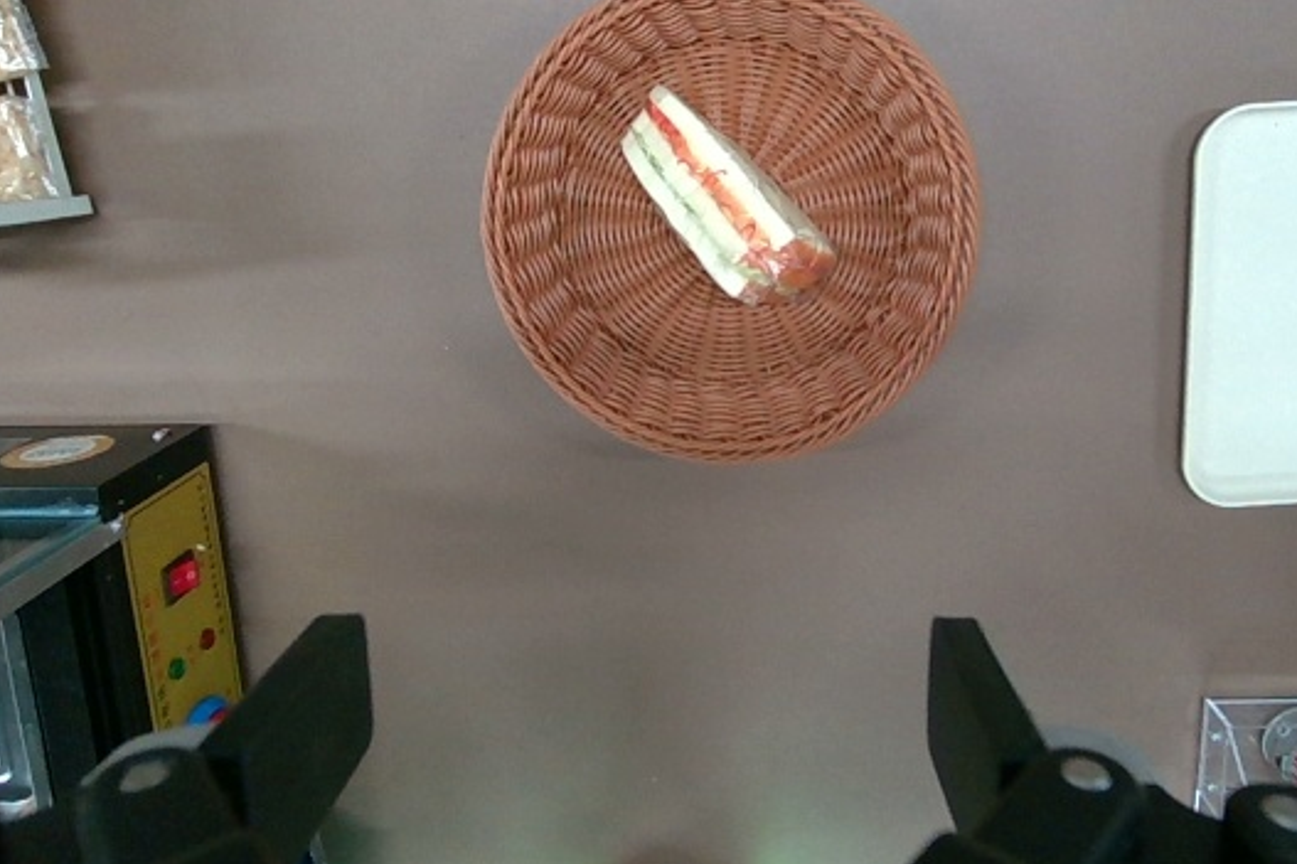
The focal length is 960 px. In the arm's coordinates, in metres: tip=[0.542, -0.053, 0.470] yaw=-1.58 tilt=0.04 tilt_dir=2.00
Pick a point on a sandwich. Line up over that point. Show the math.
Sandwich: pixel (729, 193)
Going straight down, the gripper lands at: (734, 273)
Error right in the image ≈ 0.001 m
Error up in the image ≈ 0.057 m
Image right, in the arm's axes = (cos(yaw), sin(yaw)) = (cos(-1.58), sin(-1.58)) = (-0.009, -1.000)
Image up, in the arm's axes = (-sin(yaw), cos(yaw)) = (1.000, -0.009)
Move = error right × image right + error up × image up = 0.001 × (-0.009, -1.000) + 0.057 × (1.000, -0.009) = (0.057, -0.002) m
Goal = tip + move = (0.542, -0.053) + (0.057, -0.002) = (0.599, -0.055) m
Distance to move = √(0.057² + (-0.002)²) = 0.057 m
Lined up already (within 0.02 m)? 0.057 ≥ 0.02, so no
